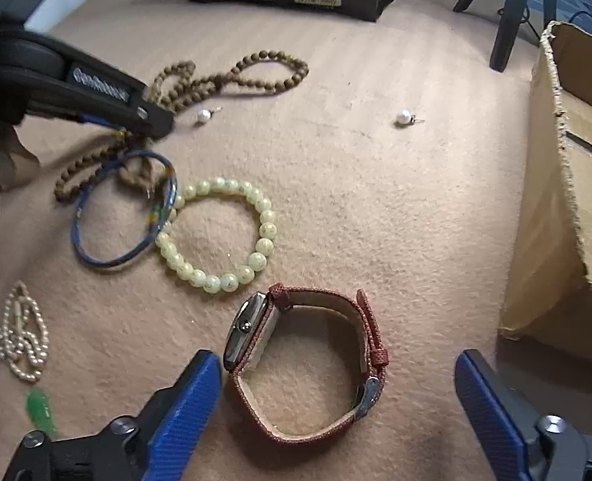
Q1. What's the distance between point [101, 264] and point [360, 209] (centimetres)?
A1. around 13 centimetres

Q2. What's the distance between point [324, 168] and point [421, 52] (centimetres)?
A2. around 16 centimetres

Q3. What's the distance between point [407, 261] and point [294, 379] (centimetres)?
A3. around 7 centimetres

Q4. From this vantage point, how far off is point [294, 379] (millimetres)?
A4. around 127 millimetres

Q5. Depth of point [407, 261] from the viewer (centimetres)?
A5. around 15 centimetres

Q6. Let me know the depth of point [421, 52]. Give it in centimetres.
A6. around 24 centimetres

